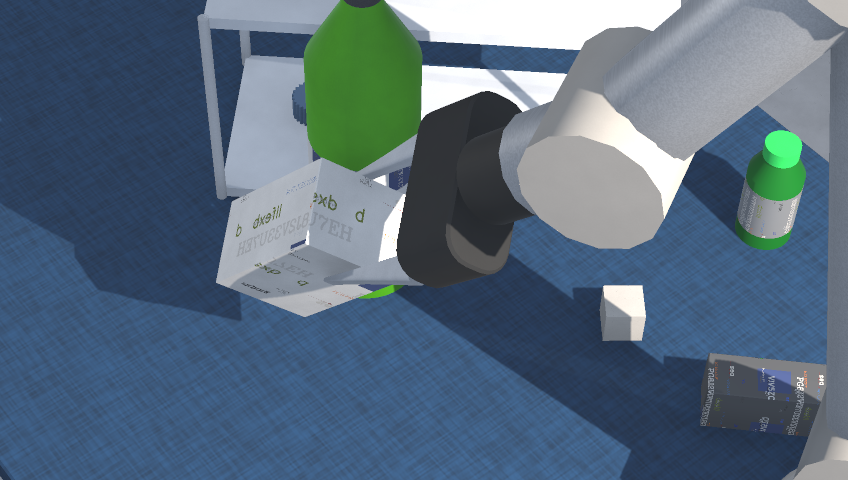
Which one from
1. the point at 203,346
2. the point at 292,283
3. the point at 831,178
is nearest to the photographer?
the point at 831,178

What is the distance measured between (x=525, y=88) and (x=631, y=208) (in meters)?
0.601

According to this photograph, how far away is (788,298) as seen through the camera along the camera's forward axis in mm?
1486

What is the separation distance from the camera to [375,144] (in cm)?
134.0

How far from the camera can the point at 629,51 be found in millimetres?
1043

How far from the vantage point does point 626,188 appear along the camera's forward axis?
1.026 meters

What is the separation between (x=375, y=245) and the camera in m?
1.288

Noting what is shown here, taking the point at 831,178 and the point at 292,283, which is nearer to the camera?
the point at 831,178

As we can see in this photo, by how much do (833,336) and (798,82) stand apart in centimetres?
149.9

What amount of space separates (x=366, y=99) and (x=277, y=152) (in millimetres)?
282

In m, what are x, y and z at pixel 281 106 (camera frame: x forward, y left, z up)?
(1.605, 0.127, 0.119)

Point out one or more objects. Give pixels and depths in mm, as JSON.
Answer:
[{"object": "box", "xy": [309, 237], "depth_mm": 1254}]

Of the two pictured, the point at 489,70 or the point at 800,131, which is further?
the point at 800,131

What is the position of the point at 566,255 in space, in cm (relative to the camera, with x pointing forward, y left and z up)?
(151.2, -12.0, -1.3)

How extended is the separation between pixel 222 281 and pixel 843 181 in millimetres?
506

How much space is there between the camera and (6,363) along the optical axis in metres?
1.431

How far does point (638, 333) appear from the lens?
1448 millimetres

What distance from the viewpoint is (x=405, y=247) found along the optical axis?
3.850ft
